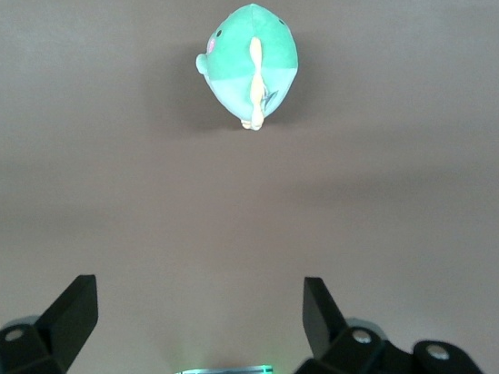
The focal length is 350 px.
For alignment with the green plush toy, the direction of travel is right.
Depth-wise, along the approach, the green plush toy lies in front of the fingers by 8.6 in.
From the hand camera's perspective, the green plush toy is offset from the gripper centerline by 5.2 in up.
